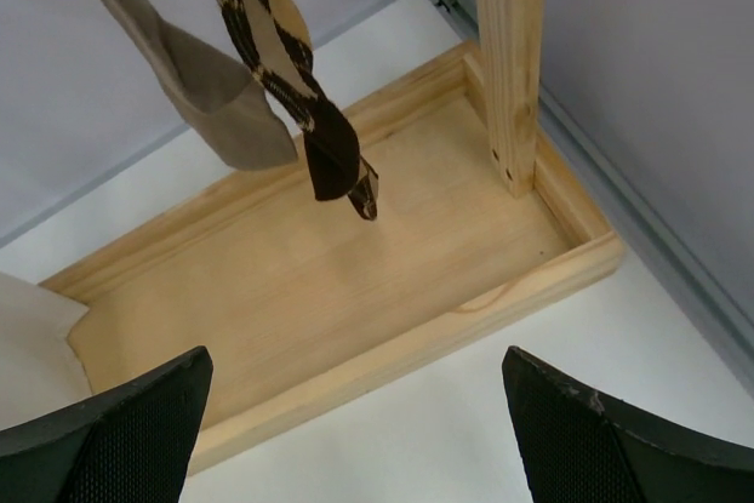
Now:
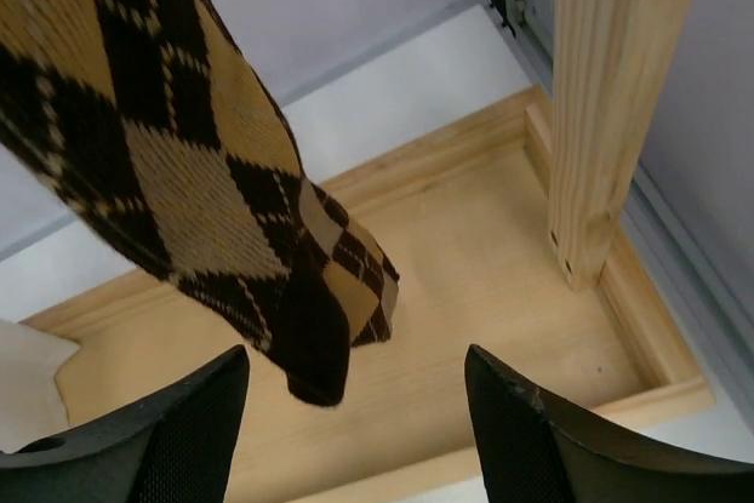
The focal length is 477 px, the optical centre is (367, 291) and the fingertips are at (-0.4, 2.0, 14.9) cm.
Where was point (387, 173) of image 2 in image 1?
[357, 120]
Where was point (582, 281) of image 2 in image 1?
[520, 185]
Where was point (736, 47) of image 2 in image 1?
out of view
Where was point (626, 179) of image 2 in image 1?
[535, 73]
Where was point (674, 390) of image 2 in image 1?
[592, 244]
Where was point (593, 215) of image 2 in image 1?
[517, 107]
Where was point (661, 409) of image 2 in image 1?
[584, 259]
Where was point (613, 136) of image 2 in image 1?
[519, 29]
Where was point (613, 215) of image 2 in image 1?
[532, 108]
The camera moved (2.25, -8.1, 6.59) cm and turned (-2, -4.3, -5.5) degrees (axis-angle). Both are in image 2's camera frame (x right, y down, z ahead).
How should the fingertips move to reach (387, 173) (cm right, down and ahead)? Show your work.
Match in image 1: (357, 120)
Lens distortion: small
With the camera's turn undone = (357, 120) rotated by (2, 4.3, 5.5) degrees = (410, 102)
Parallax in y = 102 - 173 = -71 px
Pixels from centre = 102 - 291 = -189 px
Depth = (focal length * move down - pixels from centre * move ahead) / parallax = (477 * (-8.1) - (-189) * 6.59) / (-71) = (-3863.7 - (-1245.51)) / (-71) = -2618.19 / (-71) = 36.9 cm
Right of the camera = (x - centre x) * depth / focal length = (387 - 367) * 36.9 / 477 = 1.5 cm
Down from the camera = (y - centre y) * depth / focal length = (173 - 291) * 36.9 / 477 = -9.1 cm
From the fingertips = (right, down, depth) - fingertips = (1.5, -9.1, 36.9) - (-0.4, 2.0, 14.9) = (1.9, -11.1, 22.0) cm
Between the fingers? no
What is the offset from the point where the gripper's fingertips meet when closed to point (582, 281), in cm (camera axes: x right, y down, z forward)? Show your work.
Match in image 1: (520, 185)
Lens distortion: small
With the camera's turn undone = (520, 185) rotated by (2, 4.3, 5.5) degrees = (573, 182)
Parallax in y = 182 - 281 = -99 px
Pixels from centre = 182 - 291 = -109 px
Depth = (focal length * move down - pixels from centre * move ahead) / parallax = (477 * (-8.1) - (-109) * 6.59) / (-99) = (-3863.7 - (-718.31)) / (-99) = -3145.39 / (-99) = 31.8 cm
Right of the camera = (x - centre x) * depth / focal length = (582 - 367) * 31.8 / 477 = 14.3 cm
Down from the camera = (y - centre y) * depth / focal length = (281 - 291) * 31.8 / 477 = -0.7 cm
From the fingertips = (right, down, depth) - fingertips = (14.3, -0.7, 31.8) - (-0.4, 2.0, 14.9) = (14.7, -2.7, 16.9) cm
Between the fingers? no
